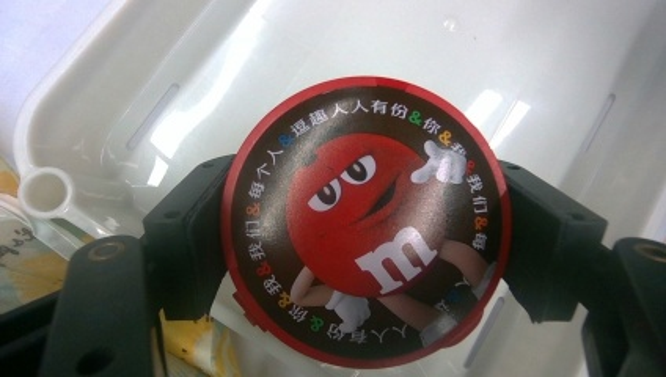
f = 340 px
(1) Is point (537,132) or is point (281,245) the farther one from the camera?
Solution: Farther: point (537,132)
(2) Which has the larger depth value, point (115,35) or point (412,352)?
Solution: That would be point (115,35).
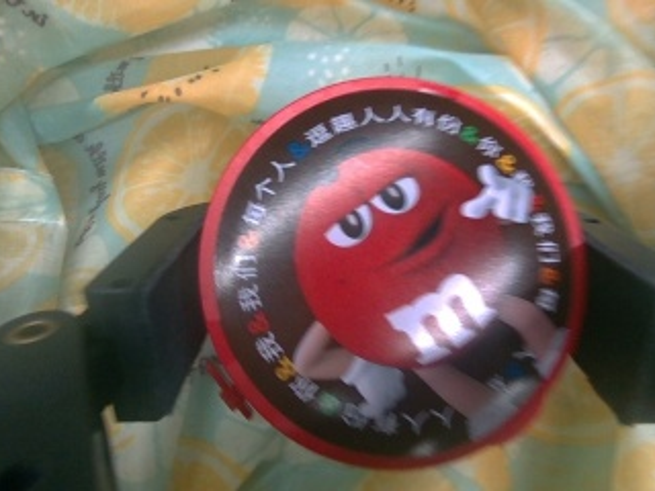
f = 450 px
(3) Is point (369,330) or is point (590,86) the farther one from the camera?
Solution: Farther: point (590,86)
(4) Which has the larger depth value, point (488,46) or point (504,224)?
Solution: That would be point (488,46).
